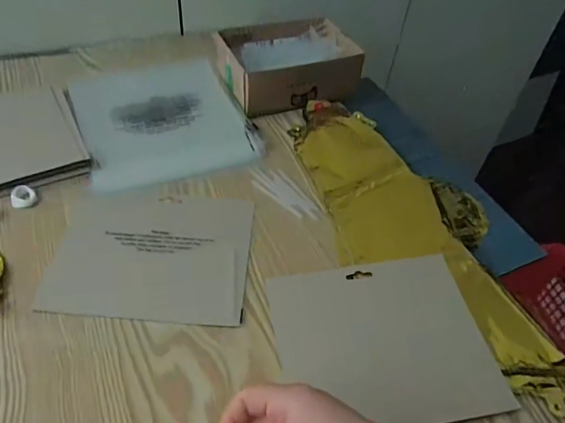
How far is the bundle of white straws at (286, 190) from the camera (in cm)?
55.8
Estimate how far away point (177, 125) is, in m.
0.62
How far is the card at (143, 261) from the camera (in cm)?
48.3
